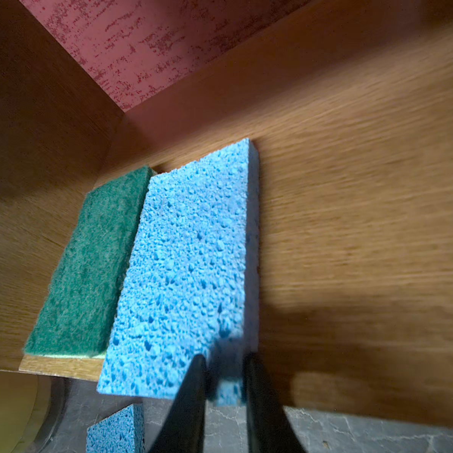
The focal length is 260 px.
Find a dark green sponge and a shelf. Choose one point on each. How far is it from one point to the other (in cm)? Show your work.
Dark green sponge: pixel (95, 264), depth: about 15.5 cm
Shelf: pixel (415, 236), depth: about 9.3 cm
Offset in the image plane: about 14.8 cm
Depth offset = 15.5 - 9.3 = 6.2 cm
Total distance = sqrt(offset in the image plane^2 + depth offset^2) = sqrt(14.8^2 + 6.2^2) = 16.0 cm
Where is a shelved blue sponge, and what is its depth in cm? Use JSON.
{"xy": [190, 256], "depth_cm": 12.3}
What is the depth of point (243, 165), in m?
0.135
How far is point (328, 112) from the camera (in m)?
0.143
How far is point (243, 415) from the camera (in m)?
0.250
